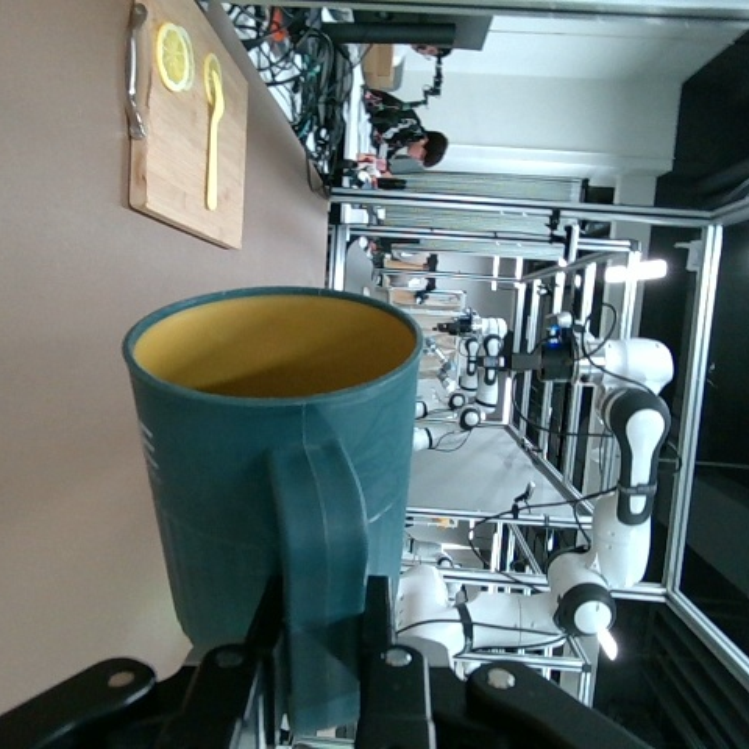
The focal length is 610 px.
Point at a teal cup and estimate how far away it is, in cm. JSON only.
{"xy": [272, 475], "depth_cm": 12.9}
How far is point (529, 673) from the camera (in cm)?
11.1
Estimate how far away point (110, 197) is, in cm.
53.0
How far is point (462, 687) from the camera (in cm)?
11.5
